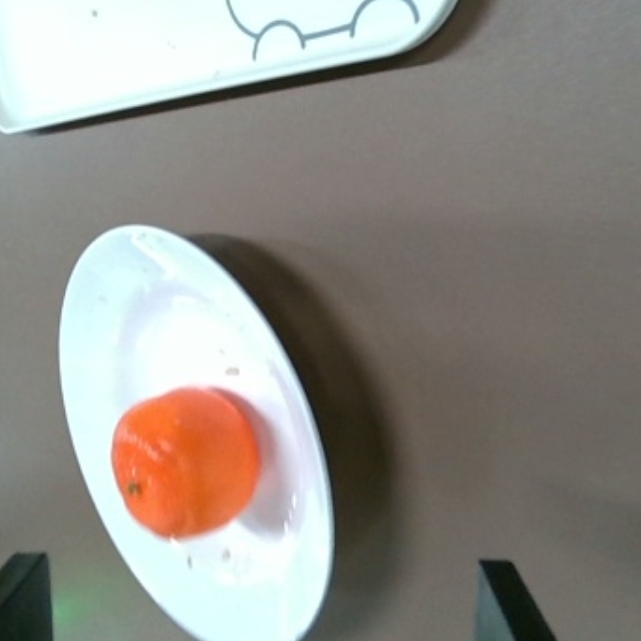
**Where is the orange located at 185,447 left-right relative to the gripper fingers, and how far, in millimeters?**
48 mm left

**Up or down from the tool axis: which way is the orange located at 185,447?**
down

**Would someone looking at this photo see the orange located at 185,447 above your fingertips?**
yes

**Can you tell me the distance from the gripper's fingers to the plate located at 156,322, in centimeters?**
25.1 cm

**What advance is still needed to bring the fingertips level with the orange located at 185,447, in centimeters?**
16.7 cm

